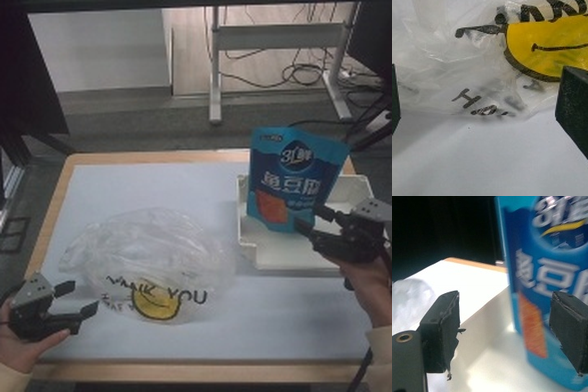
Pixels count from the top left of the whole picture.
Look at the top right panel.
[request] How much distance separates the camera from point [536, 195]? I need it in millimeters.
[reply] 148 millimeters
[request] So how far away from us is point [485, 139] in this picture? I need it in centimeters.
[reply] 16.0 centimeters
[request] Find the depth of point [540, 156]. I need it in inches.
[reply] 6.3 inches
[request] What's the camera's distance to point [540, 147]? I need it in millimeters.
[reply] 164 millimeters
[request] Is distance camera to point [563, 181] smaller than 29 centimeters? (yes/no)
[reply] Yes
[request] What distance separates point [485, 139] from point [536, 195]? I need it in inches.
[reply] 1.7 inches
